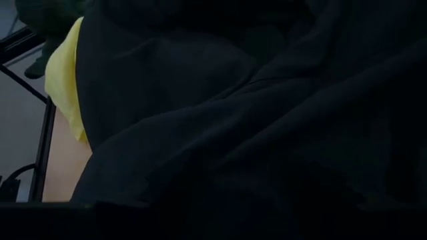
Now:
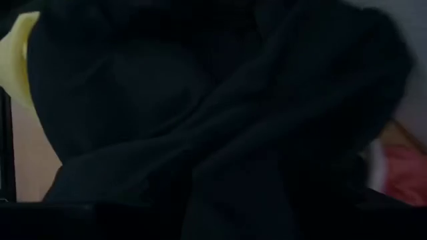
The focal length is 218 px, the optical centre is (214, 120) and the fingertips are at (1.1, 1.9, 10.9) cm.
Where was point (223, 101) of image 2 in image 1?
[277, 72]
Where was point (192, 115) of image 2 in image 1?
[243, 86]
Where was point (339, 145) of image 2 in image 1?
out of view
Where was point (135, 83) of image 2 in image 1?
[179, 61]
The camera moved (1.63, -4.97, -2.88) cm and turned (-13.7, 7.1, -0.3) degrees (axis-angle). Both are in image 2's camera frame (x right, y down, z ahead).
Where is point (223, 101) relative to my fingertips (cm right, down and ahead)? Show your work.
Same point in image 1: (277, 72)
Lens distortion: small
Corrected for the turn = (277, 72) rotated by (13.7, -7.1, 0.3) degrees = (253, 16)
Parallax in y = 16 - 101 = -85 px
Pixels from centre = 16 - 120 = -104 px
Depth = (focal length * move down - pixels from centre * move ahead) / parallax = (218 * (-4.97) - (-104) * (-2.88)) / (-85) = (-1083.46 - 299.52) / (-85) = -1382.98 / (-85) = 16.3 cm
Right of the camera = (x - centre x) * depth / focal length = (223 - 214) * 16.3 / 218 = 0.7 cm
Down from the camera = (y - centre y) * depth / focal length = (101 - 120) * 16.3 / 218 = -1.4 cm
Offset = (right, down, depth) - fingertips = (0.7, -1.4, 16.3) - (1.1, 1.9, 10.9) = (-0.4, -3.3, 5.4) cm
Is that point where the fingertips would close? no
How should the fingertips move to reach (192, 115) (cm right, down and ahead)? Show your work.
Same point in image 1: (243, 86)
Lens distortion: small
Corrected for the turn = (243, 86) rotated by (13.7, -7.1, 0.3) degrees = (217, 30)
Parallax in y = 30 - 115 = -85 px
Pixels from centre = 30 - 120 = -90 px
Depth = (focal length * move down - pixels from centre * move ahead) / parallax = (218 * (-4.97) - (-90) * (-2.88)) / (-85) = (-1083.46 - 259.2) / (-85) = -1342.66 / (-85) = 15.8 cm
Right of the camera = (x - centre x) * depth / focal length = (192 - 214) * 15.8 / 218 = -1.6 cm
Down from the camera = (y - centre y) * depth / focal length = (115 - 120) * 15.8 / 218 = -0.4 cm
Offset = (right, down, depth) - fingertips = (-1.6, -0.4, 15.8) - (1.1, 1.9, 10.9) = (-2.7, -2.3, 4.9) cm
Is that point where the fingertips would close? no
